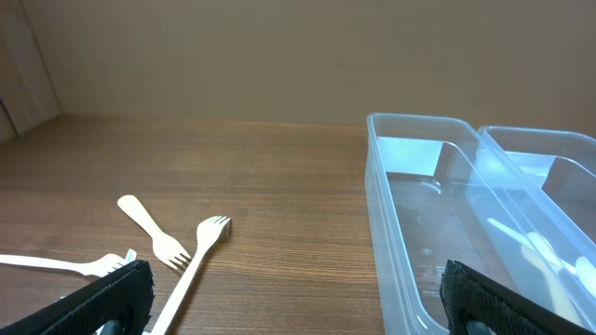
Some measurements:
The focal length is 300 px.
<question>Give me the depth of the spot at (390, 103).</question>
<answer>Somewhere near 58.2 centimeters.</answer>
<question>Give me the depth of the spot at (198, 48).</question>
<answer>Somewhere near 55.2 centimeters.</answer>
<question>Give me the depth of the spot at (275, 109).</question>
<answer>Somewhere near 60.4 centimeters.</answer>
